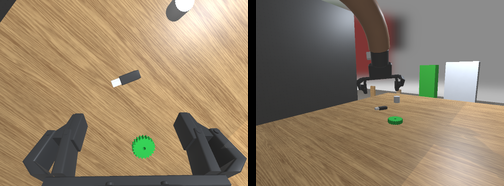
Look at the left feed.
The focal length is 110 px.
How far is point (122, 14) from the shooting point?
0.568ft

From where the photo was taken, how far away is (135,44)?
7.17 inches

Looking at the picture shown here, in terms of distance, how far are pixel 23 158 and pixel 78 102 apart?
0.152 meters

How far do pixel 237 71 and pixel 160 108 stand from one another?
0.161 meters

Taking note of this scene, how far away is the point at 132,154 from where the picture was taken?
216 mm

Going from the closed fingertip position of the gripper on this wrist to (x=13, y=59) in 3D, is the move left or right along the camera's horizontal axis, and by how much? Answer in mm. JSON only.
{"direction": "left", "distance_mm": 185}

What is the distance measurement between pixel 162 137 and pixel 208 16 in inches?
9.06

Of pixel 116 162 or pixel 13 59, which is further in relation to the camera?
pixel 116 162

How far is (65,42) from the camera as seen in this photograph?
17.4 centimetres

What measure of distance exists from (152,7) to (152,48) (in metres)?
0.063

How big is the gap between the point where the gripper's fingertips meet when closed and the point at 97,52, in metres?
0.127

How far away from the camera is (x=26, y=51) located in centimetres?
17.2

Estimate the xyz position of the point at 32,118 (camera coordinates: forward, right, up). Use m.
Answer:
(0.191, -0.162, -0.046)

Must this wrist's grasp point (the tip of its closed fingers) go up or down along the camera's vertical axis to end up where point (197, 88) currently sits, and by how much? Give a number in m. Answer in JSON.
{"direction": "up", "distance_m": 0.038}

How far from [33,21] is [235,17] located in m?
0.333

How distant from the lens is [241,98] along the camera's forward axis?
0.212 m

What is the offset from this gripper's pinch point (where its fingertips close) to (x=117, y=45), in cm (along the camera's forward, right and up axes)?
(6.4, -1.9, 10.8)

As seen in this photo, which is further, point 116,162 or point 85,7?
point 116,162

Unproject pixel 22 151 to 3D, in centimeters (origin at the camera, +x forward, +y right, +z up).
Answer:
(20.0, -18.9, -10.9)

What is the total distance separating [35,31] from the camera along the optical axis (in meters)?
0.169

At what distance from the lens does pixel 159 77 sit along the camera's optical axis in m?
0.194

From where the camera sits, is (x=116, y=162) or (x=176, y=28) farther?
(x=116, y=162)

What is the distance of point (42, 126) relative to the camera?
19.4 centimetres

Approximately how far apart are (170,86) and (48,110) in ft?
0.734

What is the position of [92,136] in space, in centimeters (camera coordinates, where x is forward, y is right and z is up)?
(20.4, -6.1, -8.3)
